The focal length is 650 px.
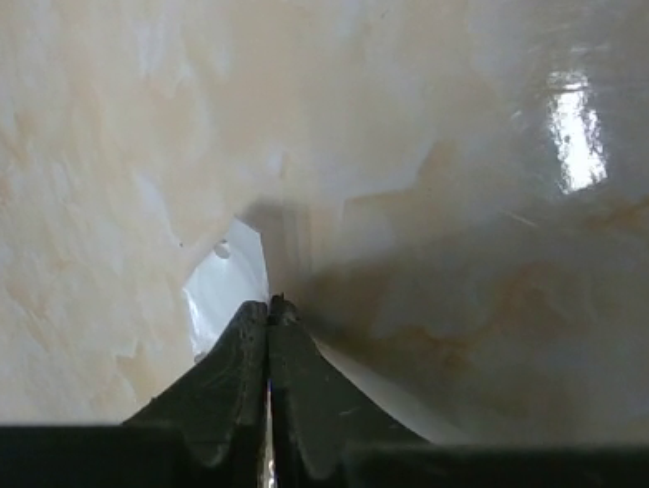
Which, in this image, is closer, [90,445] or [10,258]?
[90,445]

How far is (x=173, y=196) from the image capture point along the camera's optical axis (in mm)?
176

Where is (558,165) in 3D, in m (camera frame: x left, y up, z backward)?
(-0.033, 0.011, -0.096)

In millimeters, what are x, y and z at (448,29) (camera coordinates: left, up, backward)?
(-19, 33, -101)

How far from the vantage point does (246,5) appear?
0.132 metres

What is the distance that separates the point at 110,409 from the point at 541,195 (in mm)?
220

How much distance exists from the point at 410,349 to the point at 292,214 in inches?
1.50

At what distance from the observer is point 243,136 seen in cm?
14.5

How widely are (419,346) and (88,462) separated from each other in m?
0.099

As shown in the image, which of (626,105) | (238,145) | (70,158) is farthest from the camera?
(70,158)

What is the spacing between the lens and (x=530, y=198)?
0.100 meters

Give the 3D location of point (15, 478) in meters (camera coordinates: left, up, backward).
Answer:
(0.016, -0.012, -0.032)

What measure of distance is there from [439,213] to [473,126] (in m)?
0.017

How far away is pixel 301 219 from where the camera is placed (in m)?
0.140

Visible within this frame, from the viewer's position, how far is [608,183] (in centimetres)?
9.2

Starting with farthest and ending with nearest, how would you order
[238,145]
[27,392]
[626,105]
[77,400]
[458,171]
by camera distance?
[27,392] > [77,400] > [238,145] > [458,171] > [626,105]

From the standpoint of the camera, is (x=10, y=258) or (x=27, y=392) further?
(x=27, y=392)

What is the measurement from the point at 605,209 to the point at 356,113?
0.046 meters

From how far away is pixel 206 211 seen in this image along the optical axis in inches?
6.52

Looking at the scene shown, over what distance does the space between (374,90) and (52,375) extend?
0.264 m

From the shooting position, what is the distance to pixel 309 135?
0.426 feet

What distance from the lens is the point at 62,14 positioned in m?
0.191

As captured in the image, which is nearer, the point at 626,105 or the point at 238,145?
the point at 626,105
